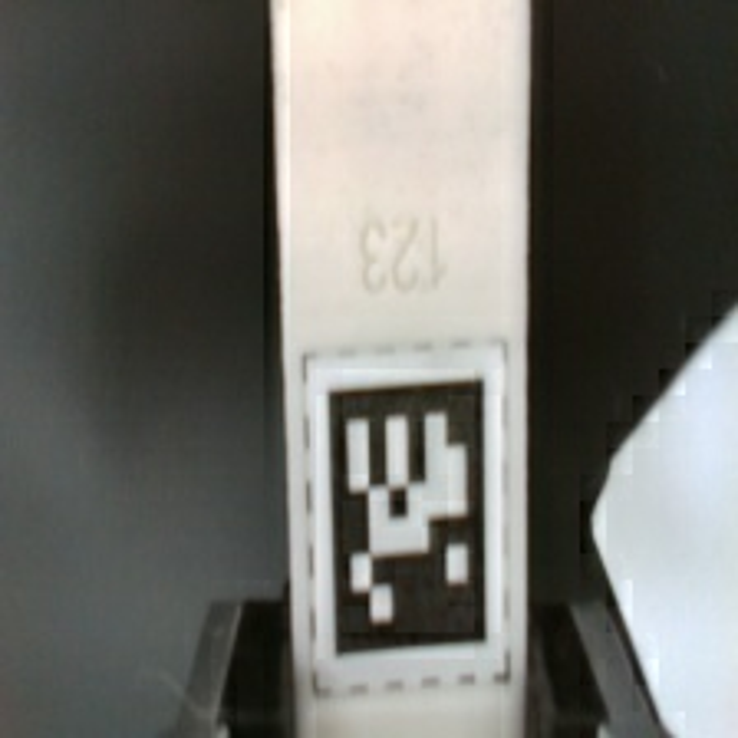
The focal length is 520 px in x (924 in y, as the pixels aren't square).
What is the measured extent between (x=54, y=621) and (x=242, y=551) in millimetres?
43

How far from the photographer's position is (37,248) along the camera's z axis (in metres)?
0.104

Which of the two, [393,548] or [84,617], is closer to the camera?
[393,548]

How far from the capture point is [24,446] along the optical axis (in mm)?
110

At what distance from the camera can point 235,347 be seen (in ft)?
0.356

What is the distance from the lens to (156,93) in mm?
101

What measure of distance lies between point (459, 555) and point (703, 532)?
0.080m

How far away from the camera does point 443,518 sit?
6.9 cm

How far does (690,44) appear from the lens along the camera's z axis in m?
0.104

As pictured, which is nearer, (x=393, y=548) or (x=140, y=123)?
(x=393, y=548)

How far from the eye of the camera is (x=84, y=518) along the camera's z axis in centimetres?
11.2

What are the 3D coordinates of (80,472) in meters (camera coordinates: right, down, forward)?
(-0.062, 0.013, 0.111)

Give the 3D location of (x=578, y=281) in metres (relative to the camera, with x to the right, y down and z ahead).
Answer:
(0.043, -0.010, 0.109)

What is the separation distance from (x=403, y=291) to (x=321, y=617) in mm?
27

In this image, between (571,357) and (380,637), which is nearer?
(380,637)

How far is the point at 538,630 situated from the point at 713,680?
0.076 m

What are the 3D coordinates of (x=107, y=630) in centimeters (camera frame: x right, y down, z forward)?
(-5.9, 3.4, 11.6)

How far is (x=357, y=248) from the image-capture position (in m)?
0.066

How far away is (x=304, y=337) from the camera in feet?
0.219

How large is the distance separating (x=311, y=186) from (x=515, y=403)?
0.101 feet
